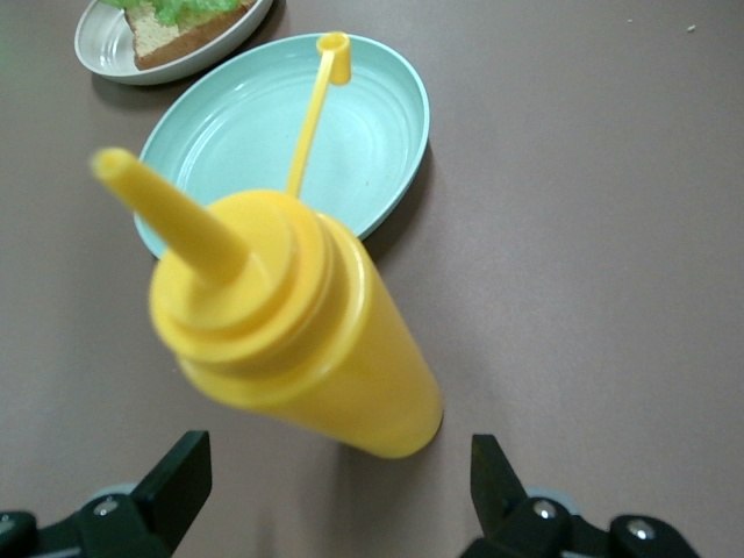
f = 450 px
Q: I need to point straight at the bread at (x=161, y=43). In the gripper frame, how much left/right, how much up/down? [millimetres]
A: 168 millimetres left and 234 millimetres up
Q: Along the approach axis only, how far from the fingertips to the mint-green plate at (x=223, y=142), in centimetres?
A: 17.6 centimetres
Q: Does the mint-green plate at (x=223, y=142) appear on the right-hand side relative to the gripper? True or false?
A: false
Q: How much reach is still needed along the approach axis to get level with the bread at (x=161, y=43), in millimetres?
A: 243 millimetres
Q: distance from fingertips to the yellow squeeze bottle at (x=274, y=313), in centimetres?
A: 10.0 centimetres
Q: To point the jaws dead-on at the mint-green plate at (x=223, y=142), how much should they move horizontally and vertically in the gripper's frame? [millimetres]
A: 96 millimetres left and 140 millimetres up
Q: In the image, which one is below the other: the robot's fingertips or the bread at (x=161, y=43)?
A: the robot's fingertips
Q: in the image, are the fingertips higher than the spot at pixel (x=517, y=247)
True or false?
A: false
